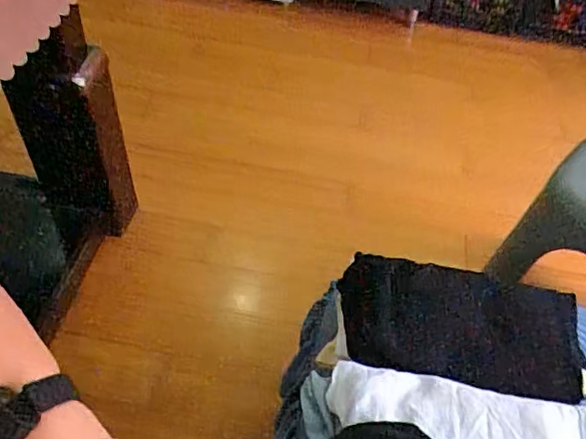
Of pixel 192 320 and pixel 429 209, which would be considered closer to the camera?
pixel 192 320

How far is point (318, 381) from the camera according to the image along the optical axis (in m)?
0.585

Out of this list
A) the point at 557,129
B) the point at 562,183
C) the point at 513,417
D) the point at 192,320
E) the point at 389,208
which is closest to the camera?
the point at 513,417

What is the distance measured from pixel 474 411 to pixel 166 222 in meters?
1.133

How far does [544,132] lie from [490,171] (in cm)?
22.9

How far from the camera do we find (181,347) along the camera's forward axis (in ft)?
4.390

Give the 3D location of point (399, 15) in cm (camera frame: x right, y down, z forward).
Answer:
(42.0, -80.3, 217.7)

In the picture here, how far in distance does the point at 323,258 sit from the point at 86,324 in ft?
3.680

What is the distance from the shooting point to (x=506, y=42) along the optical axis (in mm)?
2057

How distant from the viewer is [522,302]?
67.1 centimetres

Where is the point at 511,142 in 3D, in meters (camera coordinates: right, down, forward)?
(0.804, -0.284, 2.024)

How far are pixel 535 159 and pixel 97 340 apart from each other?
157.3cm

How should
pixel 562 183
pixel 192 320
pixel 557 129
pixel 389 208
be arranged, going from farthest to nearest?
pixel 389 208, pixel 557 129, pixel 192 320, pixel 562 183

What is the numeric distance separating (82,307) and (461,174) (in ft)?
4.644

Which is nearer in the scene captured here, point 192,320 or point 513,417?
point 513,417

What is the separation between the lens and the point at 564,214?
995 millimetres

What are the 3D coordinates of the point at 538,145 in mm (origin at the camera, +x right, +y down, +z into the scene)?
(879, -266, 1969)

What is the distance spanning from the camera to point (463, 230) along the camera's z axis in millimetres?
2135

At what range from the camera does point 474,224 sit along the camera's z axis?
6.970ft

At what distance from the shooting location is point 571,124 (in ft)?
6.362

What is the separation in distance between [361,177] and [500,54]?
0.682 meters

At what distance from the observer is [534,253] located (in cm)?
102.1

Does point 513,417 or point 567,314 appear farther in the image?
point 567,314
